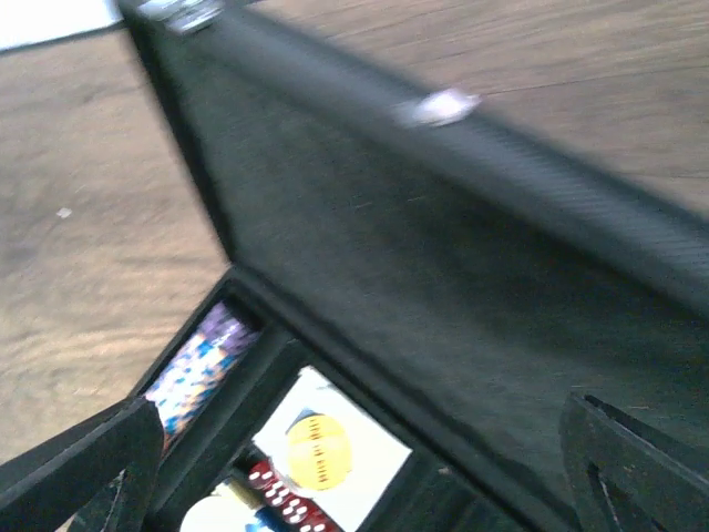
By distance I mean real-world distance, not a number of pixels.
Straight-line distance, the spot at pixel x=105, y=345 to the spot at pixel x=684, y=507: forty-three centimetres.
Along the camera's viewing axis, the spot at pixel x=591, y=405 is eight centimetres out.
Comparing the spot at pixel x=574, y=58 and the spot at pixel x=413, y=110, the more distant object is the spot at pixel x=574, y=58.
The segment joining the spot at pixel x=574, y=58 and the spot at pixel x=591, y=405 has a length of thirty-eight centimetres.
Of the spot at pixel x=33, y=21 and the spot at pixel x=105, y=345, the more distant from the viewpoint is the spot at pixel x=33, y=21.
